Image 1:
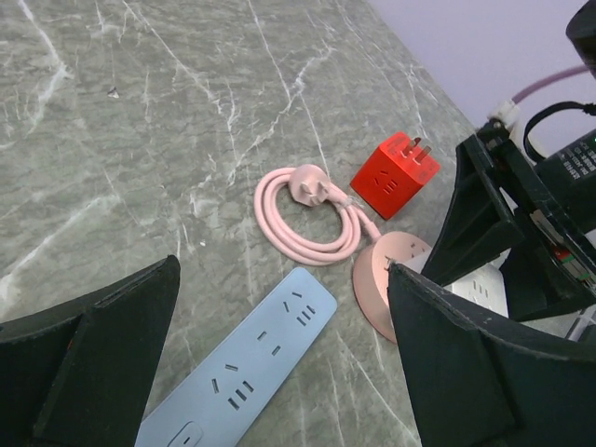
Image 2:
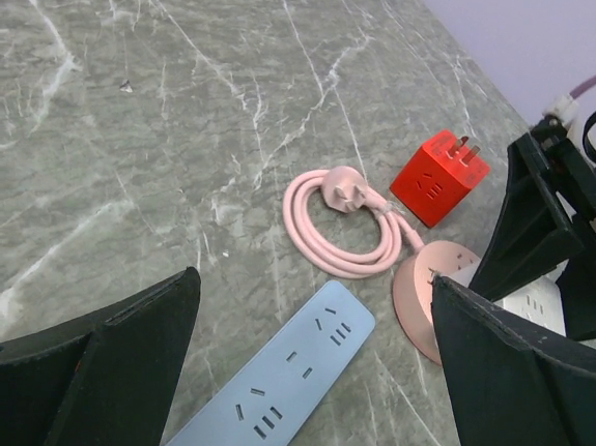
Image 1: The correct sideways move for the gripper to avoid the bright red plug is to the left.
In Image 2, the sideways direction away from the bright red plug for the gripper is left.
